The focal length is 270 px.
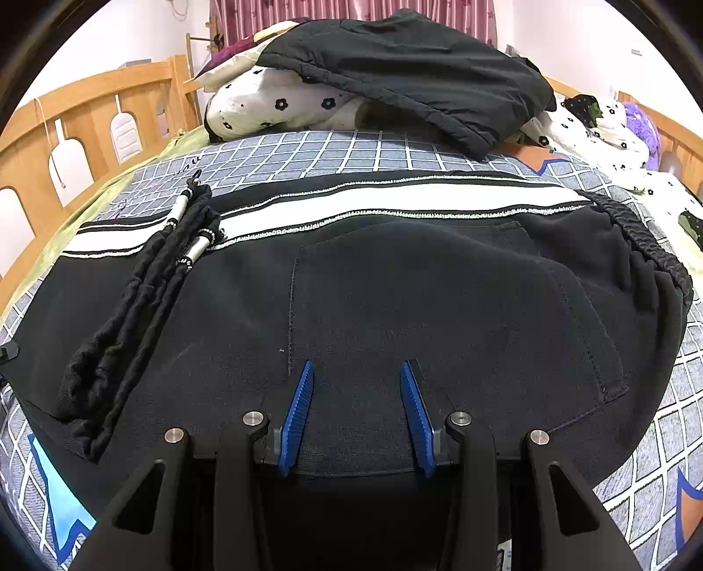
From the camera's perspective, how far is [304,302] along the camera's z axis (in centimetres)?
14.1

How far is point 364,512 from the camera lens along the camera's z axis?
78 millimetres

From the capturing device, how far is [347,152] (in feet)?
1.170

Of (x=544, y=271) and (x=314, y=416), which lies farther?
(x=544, y=271)

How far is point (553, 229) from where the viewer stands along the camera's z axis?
15.4 cm

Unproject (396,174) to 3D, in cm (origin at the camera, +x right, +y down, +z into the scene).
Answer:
(3.4, -10.7, 21.3)

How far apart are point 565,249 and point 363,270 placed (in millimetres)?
143

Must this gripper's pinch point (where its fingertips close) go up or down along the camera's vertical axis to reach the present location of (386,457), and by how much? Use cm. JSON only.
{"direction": "down", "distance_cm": 2.2}

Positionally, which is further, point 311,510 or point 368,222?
point 368,222

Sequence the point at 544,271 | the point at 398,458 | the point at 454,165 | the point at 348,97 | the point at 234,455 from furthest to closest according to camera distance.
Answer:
the point at 348,97 → the point at 454,165 → the point at 544,271 → the point at 398,458 → the point at 234,455

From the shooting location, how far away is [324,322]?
0.434 feet

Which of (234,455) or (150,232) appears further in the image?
(150,232)

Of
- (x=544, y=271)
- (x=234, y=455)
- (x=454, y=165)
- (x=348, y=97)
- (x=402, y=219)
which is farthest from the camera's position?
(x=348, y=97)

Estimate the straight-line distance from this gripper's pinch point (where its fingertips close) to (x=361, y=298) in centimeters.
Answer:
3.8

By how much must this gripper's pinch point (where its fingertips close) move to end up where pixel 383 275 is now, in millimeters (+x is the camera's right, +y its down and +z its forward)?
(14, -49, 17)

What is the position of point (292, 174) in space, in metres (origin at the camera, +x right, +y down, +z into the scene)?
(-0.078, -0.154, 0.303)

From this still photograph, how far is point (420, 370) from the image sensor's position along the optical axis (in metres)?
0.107

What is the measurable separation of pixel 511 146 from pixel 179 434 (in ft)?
1.862

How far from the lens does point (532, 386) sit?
0.325 feet

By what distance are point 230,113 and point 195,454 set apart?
2.102 ft

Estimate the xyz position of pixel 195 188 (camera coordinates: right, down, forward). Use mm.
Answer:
(-135, -93, 185)

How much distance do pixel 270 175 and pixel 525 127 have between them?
0.573 metres

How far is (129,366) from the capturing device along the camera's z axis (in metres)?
0.105

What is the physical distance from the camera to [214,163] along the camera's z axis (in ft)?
1.298

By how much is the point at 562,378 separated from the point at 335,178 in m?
0.223

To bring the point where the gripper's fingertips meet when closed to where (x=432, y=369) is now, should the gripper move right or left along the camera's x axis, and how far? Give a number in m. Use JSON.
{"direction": "right", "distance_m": 0.032}
